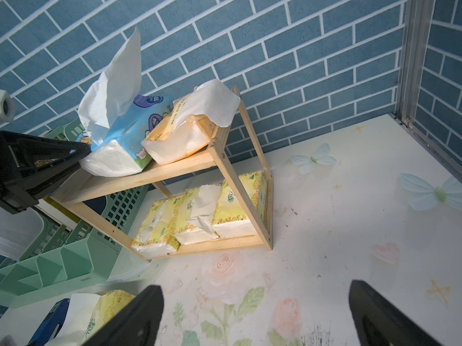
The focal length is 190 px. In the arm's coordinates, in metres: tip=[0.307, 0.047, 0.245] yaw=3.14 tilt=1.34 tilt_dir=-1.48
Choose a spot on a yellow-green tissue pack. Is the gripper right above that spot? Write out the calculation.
Yellow-green tissue pack: at (195, 231)
Where the gripper would land: below the picture
Offset right in the picture: about -0.187 m
Offset up in the picture: about 0.192 m
Picture right, in the arm's axes = (cos(yaw), sin(yaw)) = (cos(3.14), sin(3.14)) = (-1.000, 0.002)
Picture up, in the arm's axes = (-sin(yaw), cos(yaw)) = (-0.002, -1.000)
Move = offset right * picture right + offset up * picture up = -0.187 * (-1.000, 0.002) + 0.192 * (-0.002, -1.000) = (0.187, -0.192) m
Goal = tip + move = (0.307, 0.047) + (0.187, -0.192) = (0.494, -0.145) m
Distance to move = sqrt(0.187^2 + (-0.192)^2) = 0.268 m
Lined up (within 0.02 m)? 0.268 >= 0.02, so no
